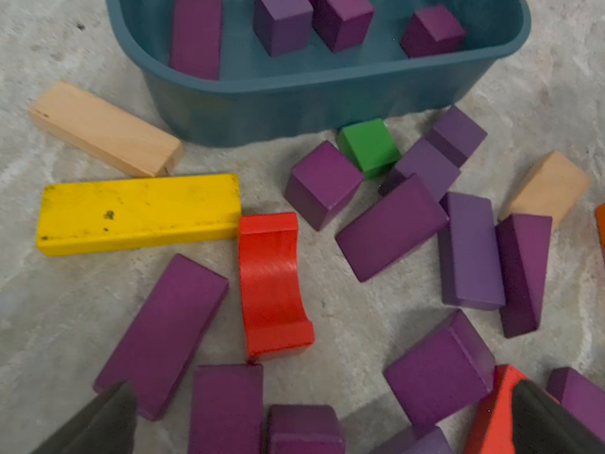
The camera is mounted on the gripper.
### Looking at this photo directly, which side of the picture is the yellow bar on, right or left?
Left

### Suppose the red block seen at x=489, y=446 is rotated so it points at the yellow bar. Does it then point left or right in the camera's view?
Left

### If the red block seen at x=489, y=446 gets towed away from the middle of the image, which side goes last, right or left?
Left

